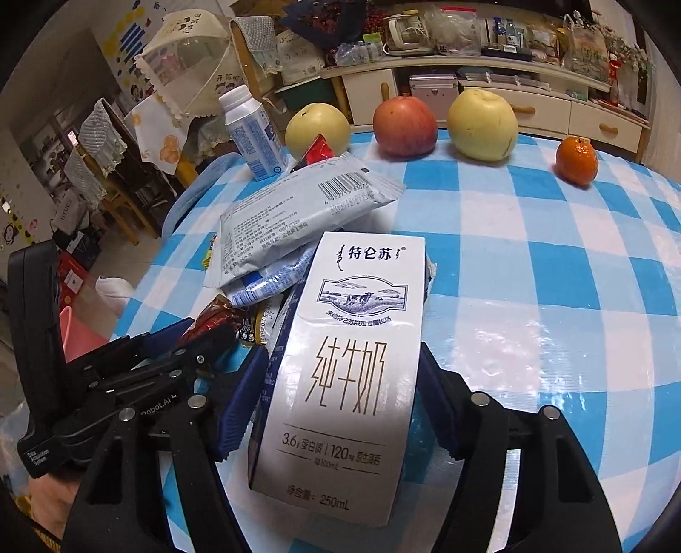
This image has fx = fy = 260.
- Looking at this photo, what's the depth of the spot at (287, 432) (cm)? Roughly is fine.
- 9 cm
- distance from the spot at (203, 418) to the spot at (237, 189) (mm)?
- 349 mm
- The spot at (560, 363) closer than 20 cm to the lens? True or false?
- true
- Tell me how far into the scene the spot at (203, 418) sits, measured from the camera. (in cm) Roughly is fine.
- 7 cm
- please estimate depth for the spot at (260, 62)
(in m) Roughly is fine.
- 0.88 m
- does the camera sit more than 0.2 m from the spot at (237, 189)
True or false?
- true
